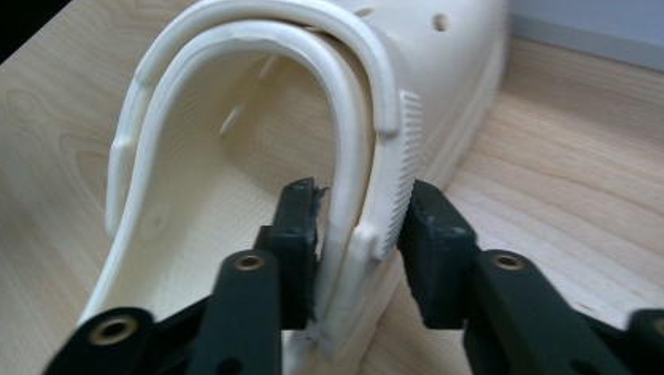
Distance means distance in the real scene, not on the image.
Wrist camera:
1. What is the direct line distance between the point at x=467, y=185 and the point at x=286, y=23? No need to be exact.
around 10cm
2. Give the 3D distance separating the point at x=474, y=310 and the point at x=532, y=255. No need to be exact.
around 8cm
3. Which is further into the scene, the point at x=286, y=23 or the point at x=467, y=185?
the point at x=467, y=185
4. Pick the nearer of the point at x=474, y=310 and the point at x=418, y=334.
the point at x=474, y=310
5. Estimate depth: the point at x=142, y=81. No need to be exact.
around 10cm
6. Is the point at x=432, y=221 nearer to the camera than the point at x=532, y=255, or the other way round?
the point at x=432, y=221
